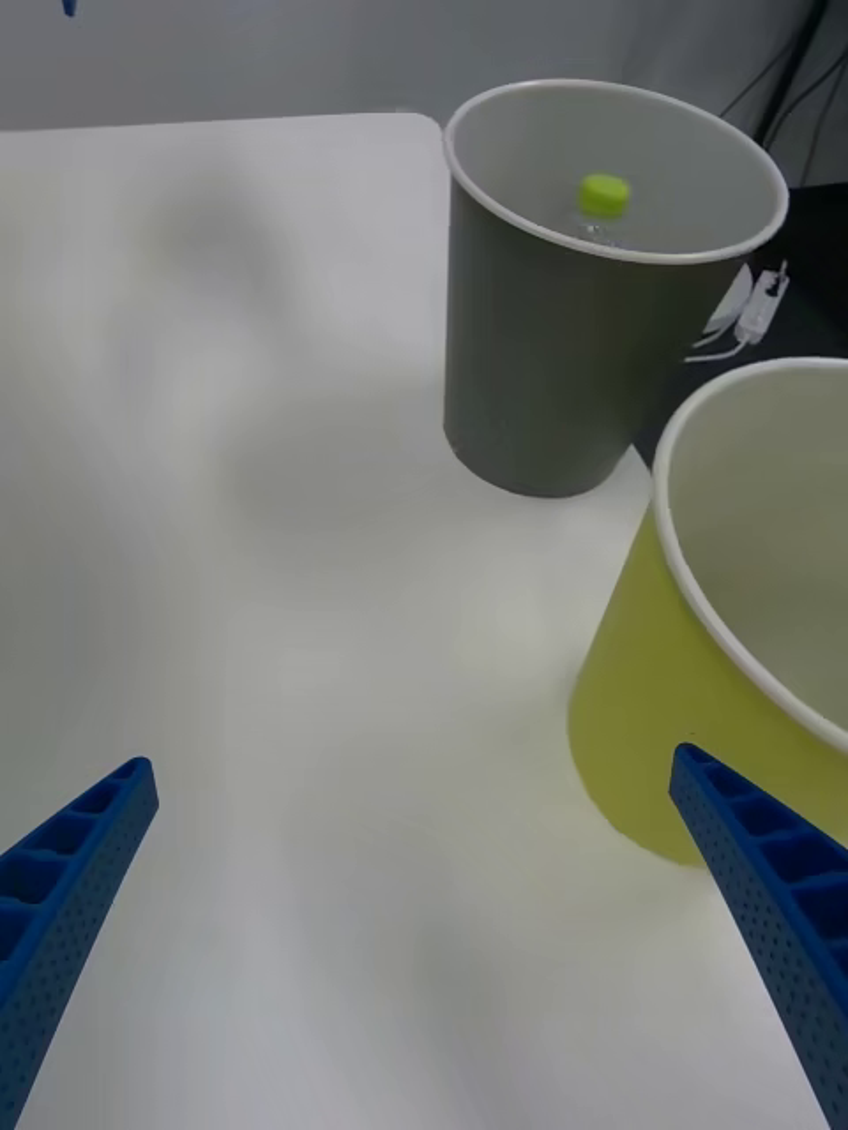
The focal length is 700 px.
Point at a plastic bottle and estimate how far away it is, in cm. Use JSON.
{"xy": [601, 198], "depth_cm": 42.7}
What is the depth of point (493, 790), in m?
0.431
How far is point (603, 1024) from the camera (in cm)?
36.6
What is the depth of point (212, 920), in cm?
37.7
